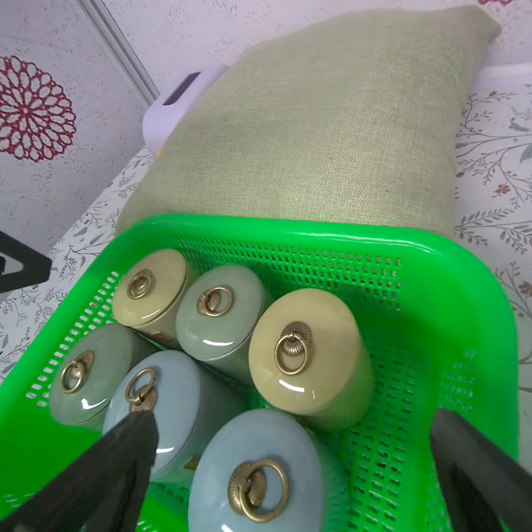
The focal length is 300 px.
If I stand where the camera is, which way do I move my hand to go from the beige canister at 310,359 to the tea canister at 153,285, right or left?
left
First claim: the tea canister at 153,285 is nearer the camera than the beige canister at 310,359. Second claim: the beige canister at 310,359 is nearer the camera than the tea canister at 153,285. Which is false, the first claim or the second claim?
the first claim
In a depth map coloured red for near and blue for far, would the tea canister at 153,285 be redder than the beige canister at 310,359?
no
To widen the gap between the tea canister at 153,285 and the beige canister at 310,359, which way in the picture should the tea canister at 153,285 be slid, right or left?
left
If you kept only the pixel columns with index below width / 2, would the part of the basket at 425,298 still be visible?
no
